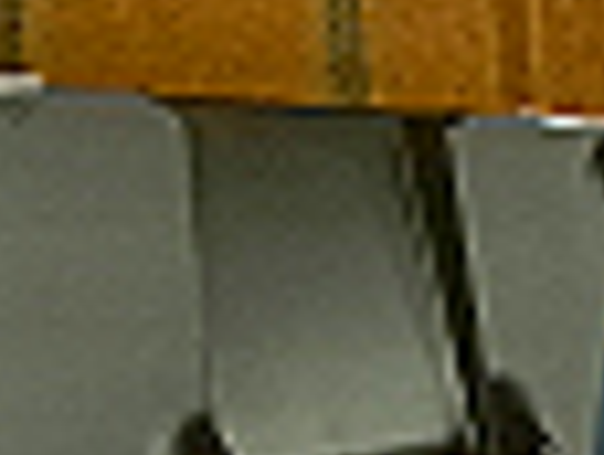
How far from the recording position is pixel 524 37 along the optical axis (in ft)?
3.436

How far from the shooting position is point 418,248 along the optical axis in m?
0.660

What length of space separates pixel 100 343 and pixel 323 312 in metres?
0.149

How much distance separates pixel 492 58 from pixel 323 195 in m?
0.462

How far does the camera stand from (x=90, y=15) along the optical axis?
0.839m

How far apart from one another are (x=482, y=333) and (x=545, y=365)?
0.057m

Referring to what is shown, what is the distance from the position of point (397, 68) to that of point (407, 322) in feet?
1.314

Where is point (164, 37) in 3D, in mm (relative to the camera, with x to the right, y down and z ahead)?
(-118, -168, 865)

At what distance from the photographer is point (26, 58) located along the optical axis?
31.97 inches

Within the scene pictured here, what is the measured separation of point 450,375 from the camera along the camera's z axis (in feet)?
2.098

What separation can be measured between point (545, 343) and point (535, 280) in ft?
0.146

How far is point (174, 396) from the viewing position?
1.731ft

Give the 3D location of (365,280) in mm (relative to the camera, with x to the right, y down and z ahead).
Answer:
(43, 35, 636)

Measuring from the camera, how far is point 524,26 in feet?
3.440

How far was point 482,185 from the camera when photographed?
0.656m

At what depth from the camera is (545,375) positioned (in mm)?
645

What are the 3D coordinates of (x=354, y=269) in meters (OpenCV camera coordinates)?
(0.036, 0.028, 0.634)
